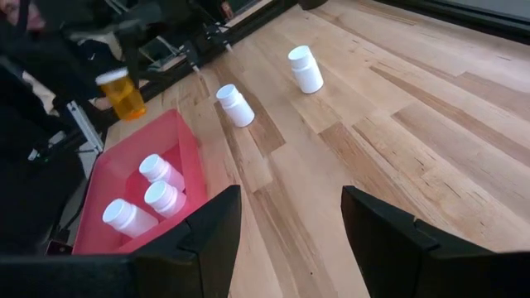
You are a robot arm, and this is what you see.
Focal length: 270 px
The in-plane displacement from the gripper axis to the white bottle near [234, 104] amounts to 0.067 m left and 0.033 m down.
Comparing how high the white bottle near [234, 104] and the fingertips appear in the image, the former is higher.
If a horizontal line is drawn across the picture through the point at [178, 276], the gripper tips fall above it.
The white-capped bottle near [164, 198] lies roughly 0.286 m from the fingertips.
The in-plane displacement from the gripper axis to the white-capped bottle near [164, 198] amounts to 0.146 m left and 0.128 m down.
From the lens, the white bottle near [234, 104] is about 0.450 m away.
